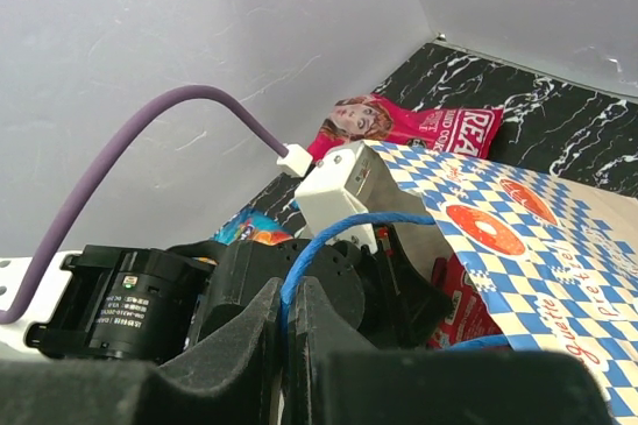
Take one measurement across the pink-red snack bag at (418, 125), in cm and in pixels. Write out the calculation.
Actual size: about 24.4 cm
Edges: (320, 127), (499, 125)
Size in the image = sqrt((499 - 320)^2 + (127 - 125)^2) = 179 px
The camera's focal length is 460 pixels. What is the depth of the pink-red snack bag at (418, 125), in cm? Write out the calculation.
Depth = focal length * actual size / size in the image = 460 * 24.4 / 179 = 62.7 cm
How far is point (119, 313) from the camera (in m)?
0.239
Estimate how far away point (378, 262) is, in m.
0.299
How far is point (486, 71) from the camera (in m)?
0.727
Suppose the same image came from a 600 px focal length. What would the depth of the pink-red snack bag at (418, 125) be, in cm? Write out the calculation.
Depth = focal length * actual size / size in the image = 600 * 24.4 / 179 = 81.8 cm
